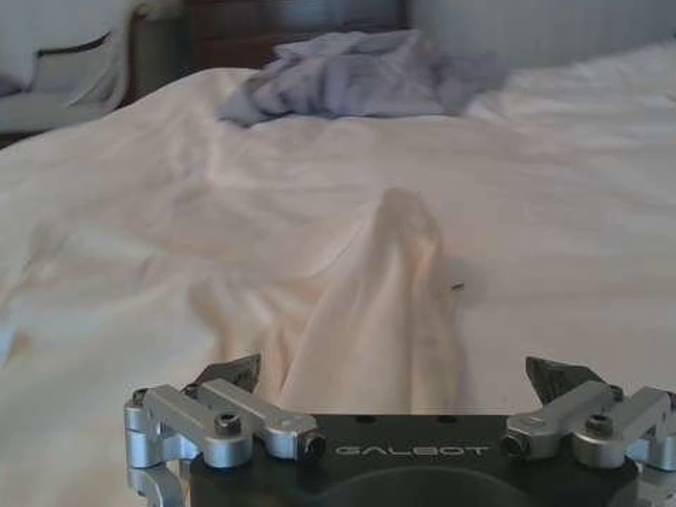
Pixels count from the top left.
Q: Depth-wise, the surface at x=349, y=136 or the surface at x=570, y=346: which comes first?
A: surface at x=570, y=346
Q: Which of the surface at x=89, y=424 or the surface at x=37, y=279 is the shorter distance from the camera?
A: surface at x=89, y=424
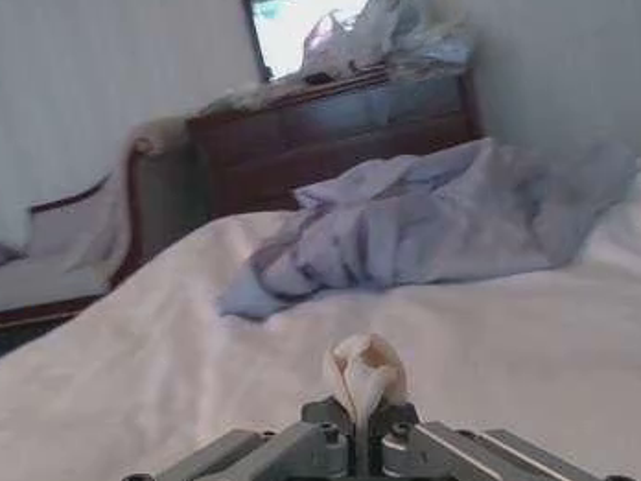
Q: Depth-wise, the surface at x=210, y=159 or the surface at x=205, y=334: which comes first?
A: surface at x=205, y=334
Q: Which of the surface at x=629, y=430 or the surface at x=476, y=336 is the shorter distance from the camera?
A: surface at x=629, y=430
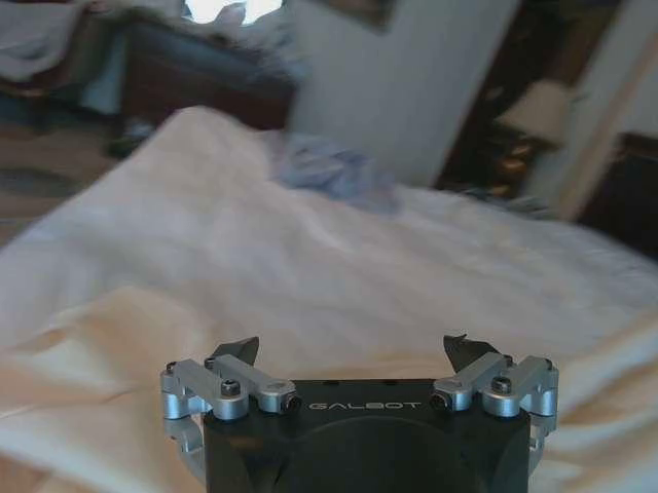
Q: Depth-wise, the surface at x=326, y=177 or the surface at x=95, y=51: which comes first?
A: surface at x=326, y=177
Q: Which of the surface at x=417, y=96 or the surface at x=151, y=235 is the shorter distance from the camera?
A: surface at x=151, y=235
